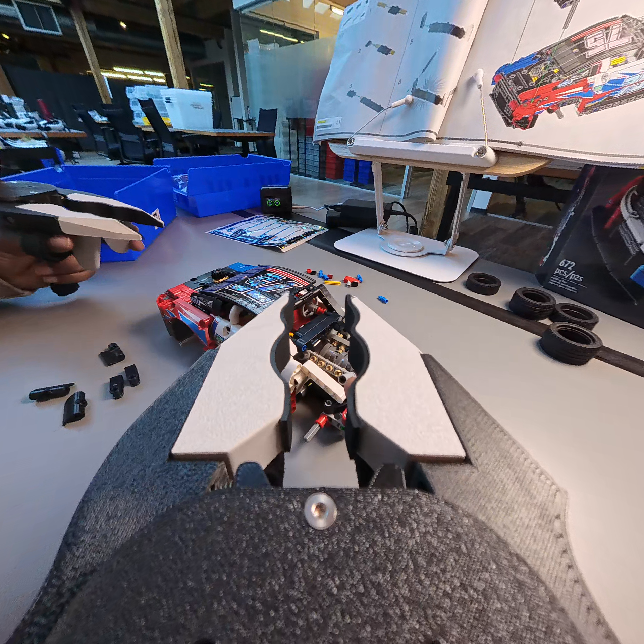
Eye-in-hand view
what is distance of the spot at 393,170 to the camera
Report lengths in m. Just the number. 4.932
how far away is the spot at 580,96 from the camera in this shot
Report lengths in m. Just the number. 0.272
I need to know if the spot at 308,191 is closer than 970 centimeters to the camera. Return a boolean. True
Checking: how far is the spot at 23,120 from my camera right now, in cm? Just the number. 226.5
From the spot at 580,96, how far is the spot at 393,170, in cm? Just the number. 540.6
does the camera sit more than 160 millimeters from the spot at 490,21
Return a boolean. True
